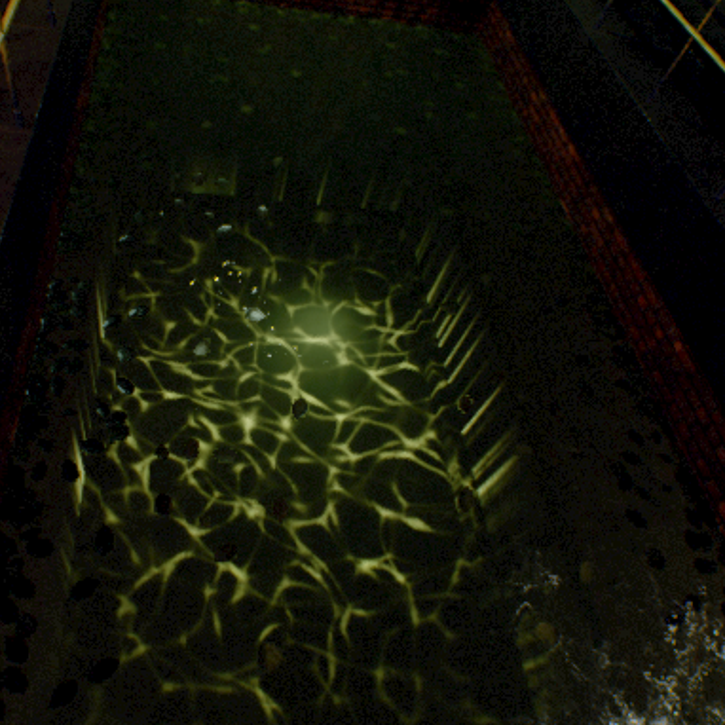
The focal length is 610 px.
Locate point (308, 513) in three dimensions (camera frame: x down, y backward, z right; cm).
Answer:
(198, -792, -75)

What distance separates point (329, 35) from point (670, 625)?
7.60m

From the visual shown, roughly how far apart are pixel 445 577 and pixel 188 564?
3.06m

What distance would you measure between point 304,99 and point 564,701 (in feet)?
26.3

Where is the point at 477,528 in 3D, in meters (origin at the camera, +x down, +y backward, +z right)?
(2.00, -7.58, 1.32)

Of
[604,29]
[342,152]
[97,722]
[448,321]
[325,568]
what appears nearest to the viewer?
[97,722]

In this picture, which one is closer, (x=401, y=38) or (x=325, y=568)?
(x=325, y=568)

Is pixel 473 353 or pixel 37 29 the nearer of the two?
pixel 37 29

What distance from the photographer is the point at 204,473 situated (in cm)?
770

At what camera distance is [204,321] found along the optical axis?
9.13 metres

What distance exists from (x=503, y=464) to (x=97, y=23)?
21.5 ft

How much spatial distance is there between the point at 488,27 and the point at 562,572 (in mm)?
6697

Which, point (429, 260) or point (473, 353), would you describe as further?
point (429, 260)

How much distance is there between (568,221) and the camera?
21.1 ft

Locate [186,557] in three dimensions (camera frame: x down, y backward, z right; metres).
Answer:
(2.31, -6.94, -2.11)

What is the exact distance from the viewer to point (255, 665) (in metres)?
6.67

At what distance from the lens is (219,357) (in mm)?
8894

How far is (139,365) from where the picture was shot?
795 cm

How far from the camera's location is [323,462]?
8.39 metres

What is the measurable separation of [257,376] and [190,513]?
2432 millimetres

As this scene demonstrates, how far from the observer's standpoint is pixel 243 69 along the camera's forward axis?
27.2 feet

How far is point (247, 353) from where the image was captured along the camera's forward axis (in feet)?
30.1

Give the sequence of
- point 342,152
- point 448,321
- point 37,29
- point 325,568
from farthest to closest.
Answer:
point 342,152 > point 448,321 > point 325,568 > point 37,29
